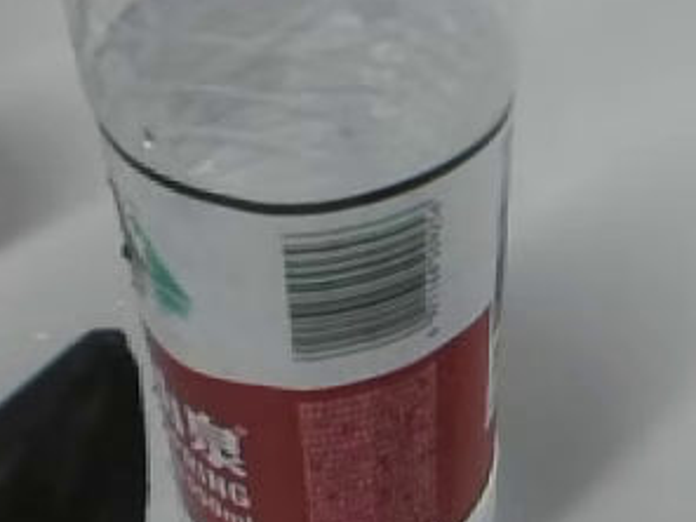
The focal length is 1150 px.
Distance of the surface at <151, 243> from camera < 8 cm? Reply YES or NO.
NO
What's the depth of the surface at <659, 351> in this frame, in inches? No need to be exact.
approximately 11 in
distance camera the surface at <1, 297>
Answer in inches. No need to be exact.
approximately 12 in
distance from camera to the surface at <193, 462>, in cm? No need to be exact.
approximately 20 cm
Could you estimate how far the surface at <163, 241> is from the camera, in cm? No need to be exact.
approximately 16 cm
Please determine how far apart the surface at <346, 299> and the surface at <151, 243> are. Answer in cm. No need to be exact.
approximately 3 cm
